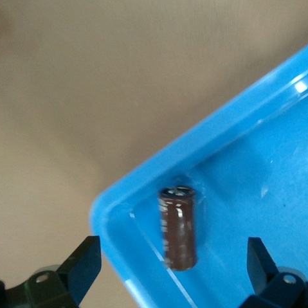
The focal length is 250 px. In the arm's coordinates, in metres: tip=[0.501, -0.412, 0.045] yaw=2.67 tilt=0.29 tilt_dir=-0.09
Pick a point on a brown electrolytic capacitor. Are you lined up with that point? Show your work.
Brown electrolytic capacitor: at (178, 228)
Going straight down, the gripper lands at: (183, 235)
Error right in the image ~ -0.003 m
Error up in the image ~ 0.006 m
Image right, in the arm's axes = (cos(yaw), sin(yaw)) = (cos(2.67), sin(2.67)) = (-0.891, 0.454)
Image up, in the arm's axes = (-sin(yaw), cos(yaw)) = (-0.454, -0.891)
Move = error right * image right + error up * image up = -0.003 * (-0.891, 0.454) + 0.006 * (-0.454, -0.891) = (0.000, -0.007) m
Goal = tip + move = (0.501, -0.412) + (0.000, -0.007) = (0.501, -0.419) m
Distance to move = sqrt(0.000**2 + (-0.007)**2) = 0.007 m
Lined up (within 0.02 m)? 0.007 < 0.02, so yes
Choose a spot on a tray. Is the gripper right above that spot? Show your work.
Tray: at (290, 166)
Going straight down, the gripper lands at: (183, 235)
Error right in the image ~ 0.075 m
Error up in the image ~ 0.049 m
Image right, in the arm's axes = (cos(yaw), sin(yaw)) = (cos(2.67), sin(2.67)) = (-0.891, 0.454)
Image up, in the arm's axes = (-sin(yaw), cos(yaw)) = (-0.454, -0.891)
Move = error right * image right + error up * image up = 0.075 * (-0.891, 0.454) + 0.049 * (-0.454, -0.891) = (-0.089, -0.010) m
Goal = tip + move = (0.501, -0.412) + (-0.089, -0.010) = (0.412, -0.422) m
Distance to move = sqrt((-0.089)**2 + (-0.010)**2) = 0.090 m
Lined up (within 0.02 m)? 0.090 >= 0.02, so no
